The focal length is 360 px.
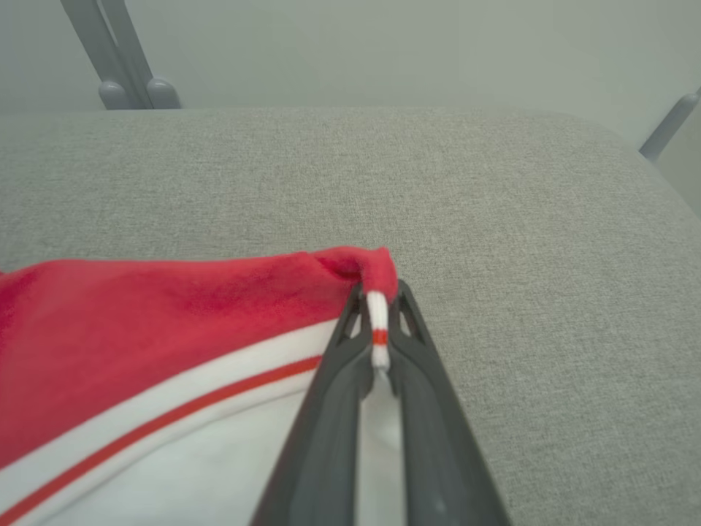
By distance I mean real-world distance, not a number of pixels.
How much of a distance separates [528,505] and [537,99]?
67.7cm

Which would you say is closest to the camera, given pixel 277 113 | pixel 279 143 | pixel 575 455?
pixel 575 455

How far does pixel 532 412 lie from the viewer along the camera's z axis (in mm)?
168

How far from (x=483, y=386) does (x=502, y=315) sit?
0.043 m

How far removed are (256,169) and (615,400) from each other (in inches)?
9.92

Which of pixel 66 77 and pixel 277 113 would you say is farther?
pixel 66 77

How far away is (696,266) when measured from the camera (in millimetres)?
236

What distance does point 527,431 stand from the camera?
163 mm

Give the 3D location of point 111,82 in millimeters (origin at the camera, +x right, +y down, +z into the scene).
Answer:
(-360, -271, 542)

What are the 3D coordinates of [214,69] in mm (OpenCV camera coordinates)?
(-204, -291, 541)

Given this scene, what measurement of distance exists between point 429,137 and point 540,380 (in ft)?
0.655

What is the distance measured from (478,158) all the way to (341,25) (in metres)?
0.362

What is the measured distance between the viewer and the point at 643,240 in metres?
0.243

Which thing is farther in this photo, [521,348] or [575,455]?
[521,348]

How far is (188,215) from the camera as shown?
0.220 m

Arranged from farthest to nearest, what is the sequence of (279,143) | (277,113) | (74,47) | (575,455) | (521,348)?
(74,47)
(277,113)
(279,143)
(521,348)
(575,455)

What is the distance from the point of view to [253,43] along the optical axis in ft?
1.698

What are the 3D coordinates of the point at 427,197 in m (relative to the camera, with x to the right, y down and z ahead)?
(0.053, -0.045, 0.245)

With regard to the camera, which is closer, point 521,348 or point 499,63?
point 521,348

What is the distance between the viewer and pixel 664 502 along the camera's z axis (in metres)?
0.151

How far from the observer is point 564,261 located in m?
0.223

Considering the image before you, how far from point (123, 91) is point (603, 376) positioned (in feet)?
2.258

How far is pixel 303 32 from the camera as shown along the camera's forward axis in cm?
51.1
